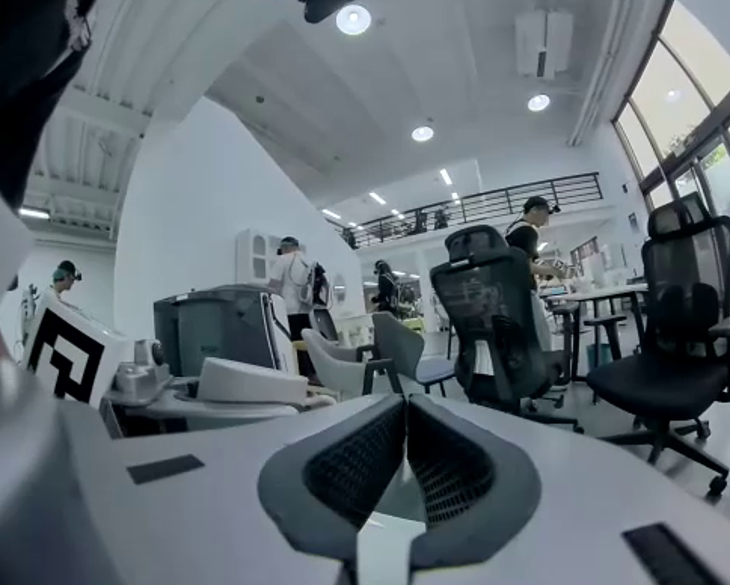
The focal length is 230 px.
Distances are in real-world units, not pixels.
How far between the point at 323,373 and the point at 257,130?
652.8cm

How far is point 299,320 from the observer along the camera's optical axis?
6.556 feet

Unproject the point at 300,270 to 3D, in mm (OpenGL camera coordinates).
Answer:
(-597, 199, -2118)

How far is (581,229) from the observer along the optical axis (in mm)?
3946

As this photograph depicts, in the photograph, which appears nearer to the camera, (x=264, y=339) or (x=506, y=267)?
(x=506, y=267)

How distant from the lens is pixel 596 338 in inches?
37.99

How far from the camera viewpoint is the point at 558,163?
3.836m

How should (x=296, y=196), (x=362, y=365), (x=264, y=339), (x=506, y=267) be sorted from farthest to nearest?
(x=296, y=196)
(x=264, y=339)
(x=362, y=365)
(x=506, y=267)

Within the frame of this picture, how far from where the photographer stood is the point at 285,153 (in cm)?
606.0

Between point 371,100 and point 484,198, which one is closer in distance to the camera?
point 371,100

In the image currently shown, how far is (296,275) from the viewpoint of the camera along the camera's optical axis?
2087 mm

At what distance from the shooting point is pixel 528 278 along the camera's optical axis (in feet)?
2.273

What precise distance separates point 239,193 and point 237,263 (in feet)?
3.035

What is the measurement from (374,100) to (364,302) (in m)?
4.750

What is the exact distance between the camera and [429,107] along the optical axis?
4.390m

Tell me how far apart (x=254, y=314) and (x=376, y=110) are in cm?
568.7

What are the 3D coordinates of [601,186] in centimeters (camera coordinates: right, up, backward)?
(527.4, 245.8, -319.6)

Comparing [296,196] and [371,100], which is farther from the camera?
[371,100]

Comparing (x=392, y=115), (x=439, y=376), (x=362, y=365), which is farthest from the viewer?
(x=392, y=115)

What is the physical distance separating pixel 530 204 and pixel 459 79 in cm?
436.2

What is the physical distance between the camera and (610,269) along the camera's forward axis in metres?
3.119

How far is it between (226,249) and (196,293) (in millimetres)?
1565

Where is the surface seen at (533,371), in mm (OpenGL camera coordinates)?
(664, -332, -740)
